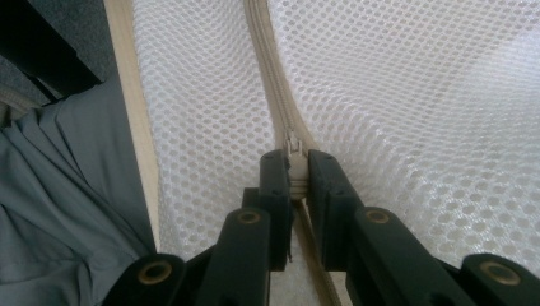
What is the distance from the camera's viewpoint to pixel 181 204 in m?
0.10

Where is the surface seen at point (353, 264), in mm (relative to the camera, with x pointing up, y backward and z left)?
(-28, -70, -21)

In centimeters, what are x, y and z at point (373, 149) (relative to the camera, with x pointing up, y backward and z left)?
(0.1, -9.9, -3.7)

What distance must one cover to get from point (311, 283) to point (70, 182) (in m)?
0.20

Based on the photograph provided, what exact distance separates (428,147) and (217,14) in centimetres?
12.7

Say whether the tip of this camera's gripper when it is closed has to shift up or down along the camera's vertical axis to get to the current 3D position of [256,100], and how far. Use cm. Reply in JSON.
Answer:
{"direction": "up", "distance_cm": 2.9}

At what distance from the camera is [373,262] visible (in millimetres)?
56

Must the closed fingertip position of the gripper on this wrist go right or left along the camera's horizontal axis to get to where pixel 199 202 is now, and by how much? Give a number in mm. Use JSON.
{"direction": "left", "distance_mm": 34}

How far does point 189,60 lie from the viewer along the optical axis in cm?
13.4

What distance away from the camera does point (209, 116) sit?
0.12 meters

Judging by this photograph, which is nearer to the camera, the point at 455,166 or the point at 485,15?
the point at 455,166

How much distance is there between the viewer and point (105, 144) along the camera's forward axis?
0.22 m

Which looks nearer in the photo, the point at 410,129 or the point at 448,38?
the point at 410,129

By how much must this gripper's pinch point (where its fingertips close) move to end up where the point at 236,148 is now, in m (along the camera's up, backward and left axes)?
(0.008, 0.004, 0.022)

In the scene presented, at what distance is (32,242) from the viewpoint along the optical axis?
0.628ft

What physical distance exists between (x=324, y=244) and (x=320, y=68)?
0.08 metres

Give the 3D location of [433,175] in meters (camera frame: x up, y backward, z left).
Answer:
(-0.009, -0.113, -0.068)

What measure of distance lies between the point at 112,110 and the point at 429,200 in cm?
23.4

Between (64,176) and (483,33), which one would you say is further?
(64,176)

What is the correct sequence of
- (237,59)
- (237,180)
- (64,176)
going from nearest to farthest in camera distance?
(237,180) < (237,59) < (64,176)

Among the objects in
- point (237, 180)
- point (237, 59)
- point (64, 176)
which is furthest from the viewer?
point (64, 176)

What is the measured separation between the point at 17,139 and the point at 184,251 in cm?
22.1

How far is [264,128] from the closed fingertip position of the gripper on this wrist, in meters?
0.02

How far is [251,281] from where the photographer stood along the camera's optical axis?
49 millimetres

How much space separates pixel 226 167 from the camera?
104 millimetres

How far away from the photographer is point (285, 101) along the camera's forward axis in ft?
0.38

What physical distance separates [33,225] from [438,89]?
0.28 metres
